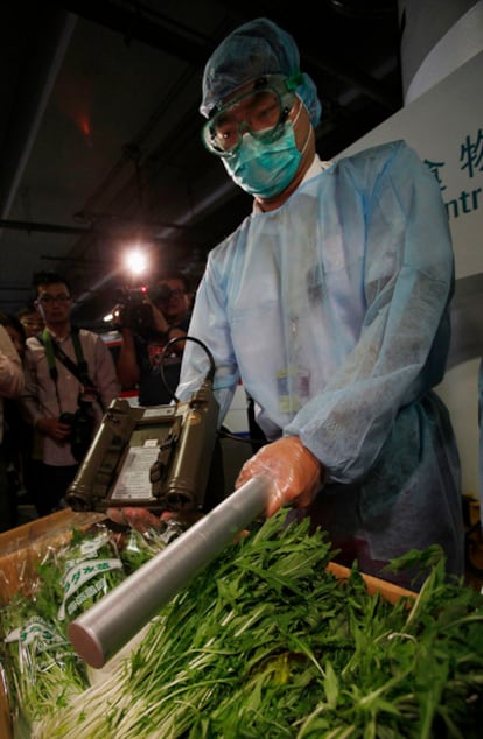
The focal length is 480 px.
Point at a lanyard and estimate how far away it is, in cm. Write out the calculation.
Location: (64, 359)
Edge pixels: (47, 329), (61, 412)
Size in pixels = sqrt((61 - 47)^2 + (412 - 329)^2) = 84 px
Actual size ≈ 35.7 cm
Distance = focal length * actual size / size in pixels = 480 * 35.7 / 84 = 204.0 cm
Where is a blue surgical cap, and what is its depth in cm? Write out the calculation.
Location: (254, 63)
Edge pixels: (205, 65), (299, 65)
Size in pixels = 299 - 205 = 94 px
Actual size ≈ 19.7 cm
Distance = focal length * actual size / size in pixels = 480 * 19.7 / 94 = 100.6 cm
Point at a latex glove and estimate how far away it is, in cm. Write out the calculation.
Location: (285, 472)
Edge pixels: (245, 462), (320, 484)
Size in pixels = sqrt((320 - 245)^2 + (484 - 462)^2) = 78 px
Actual size ≈ 11.3 cm
Distance = focal length * actual size / size in pixels = 480 * 11.3 / 78 = 69.5 cm
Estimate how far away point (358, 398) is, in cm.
71.4
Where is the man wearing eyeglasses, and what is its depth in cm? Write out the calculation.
Location: (330, 312)
Edge pixels: (256, 19), (400, 583)
Size in pixels = sqrt((400 - 256)^2 + (583 - 19)^2) = 582 px
Actual size ≈ 109.7 cm
Distance = focal length * actual size / size in pixels = 480 * 109.7 / 582 = 90.5 cm
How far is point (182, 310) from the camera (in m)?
1.96
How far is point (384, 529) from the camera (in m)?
0.85
